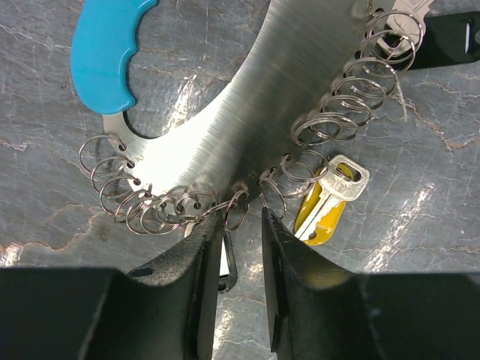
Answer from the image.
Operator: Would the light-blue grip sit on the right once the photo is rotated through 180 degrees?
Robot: Yes
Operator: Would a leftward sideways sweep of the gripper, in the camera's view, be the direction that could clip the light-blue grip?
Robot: Yes
